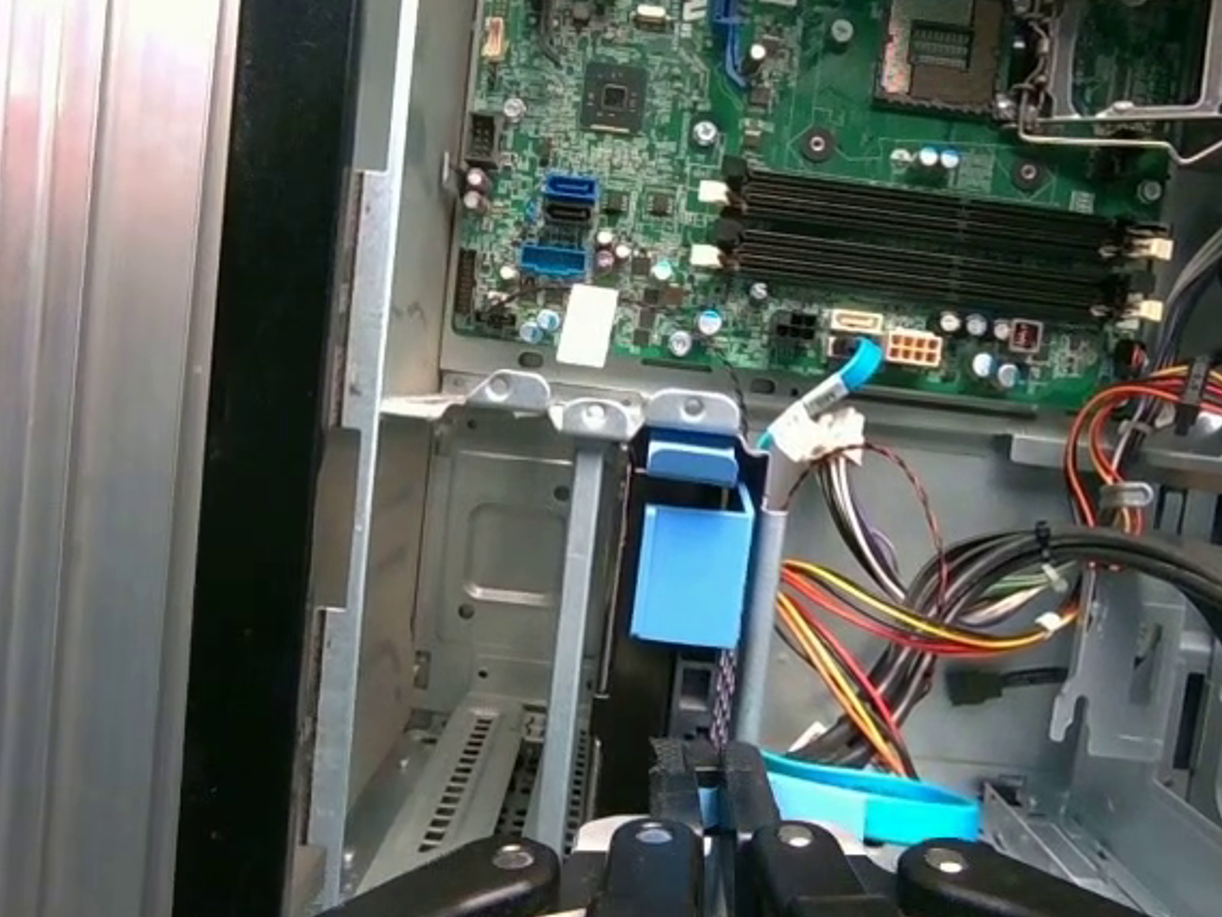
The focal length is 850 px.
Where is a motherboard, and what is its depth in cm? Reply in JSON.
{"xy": [804, 140], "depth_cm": 29.7}
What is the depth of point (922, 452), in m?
0.32
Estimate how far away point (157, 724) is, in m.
0.33
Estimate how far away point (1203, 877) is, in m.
0.25
